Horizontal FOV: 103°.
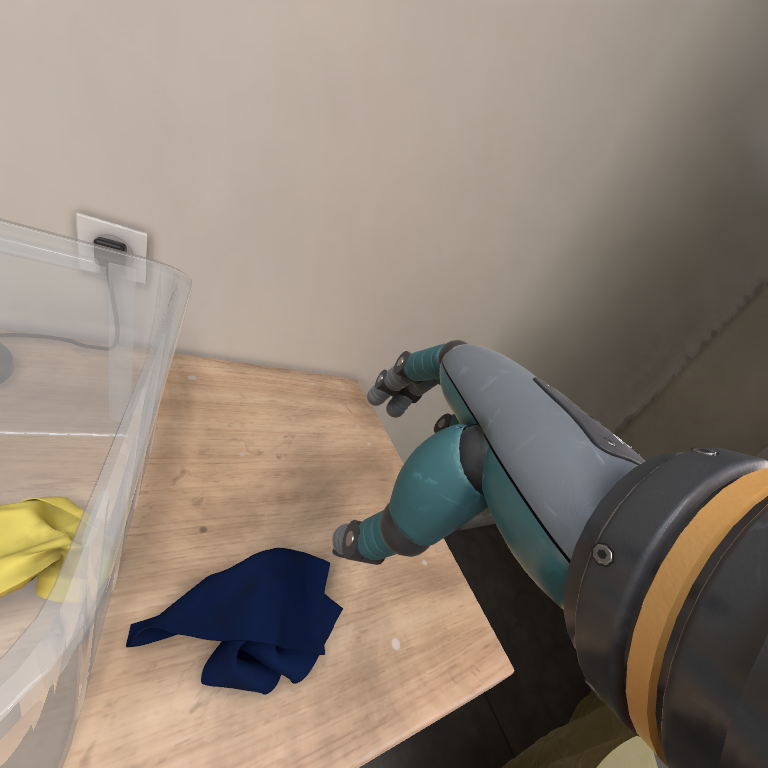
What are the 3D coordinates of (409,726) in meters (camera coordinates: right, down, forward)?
(0.024, 0.320, 0.283)

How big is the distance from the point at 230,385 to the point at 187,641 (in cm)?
40.6

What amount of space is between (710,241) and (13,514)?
1.753 m

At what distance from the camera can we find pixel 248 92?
1.432ft

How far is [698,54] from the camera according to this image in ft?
2.123

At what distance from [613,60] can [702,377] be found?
5.181ft

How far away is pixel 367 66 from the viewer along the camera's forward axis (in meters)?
0.467

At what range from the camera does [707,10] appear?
0.603 meters

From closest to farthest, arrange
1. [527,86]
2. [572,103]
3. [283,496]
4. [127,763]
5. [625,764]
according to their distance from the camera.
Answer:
[127,763], [283,496], [527,86], [572,103], [625,764]

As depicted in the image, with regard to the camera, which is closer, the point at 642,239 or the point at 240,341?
the point at 240,341

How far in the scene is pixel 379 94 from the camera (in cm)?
49.1

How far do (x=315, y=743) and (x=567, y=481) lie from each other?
0.346 meters

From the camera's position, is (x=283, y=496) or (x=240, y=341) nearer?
(x=283, y=496)

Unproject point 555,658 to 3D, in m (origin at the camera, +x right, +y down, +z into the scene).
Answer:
(0.740, 1.185, 1.307)

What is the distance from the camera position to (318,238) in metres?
0.581

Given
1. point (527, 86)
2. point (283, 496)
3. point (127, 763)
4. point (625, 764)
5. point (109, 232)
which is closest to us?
point (127, 763)

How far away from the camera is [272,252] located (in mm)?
566

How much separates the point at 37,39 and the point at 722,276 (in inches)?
76.28

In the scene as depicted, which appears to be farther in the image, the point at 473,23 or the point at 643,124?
the point at 643,124

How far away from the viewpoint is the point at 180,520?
0.352 meters

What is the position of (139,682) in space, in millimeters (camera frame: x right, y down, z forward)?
(-196, 239, 242)

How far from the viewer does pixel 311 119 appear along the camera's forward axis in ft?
1.570

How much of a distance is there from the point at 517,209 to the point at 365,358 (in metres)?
0.499
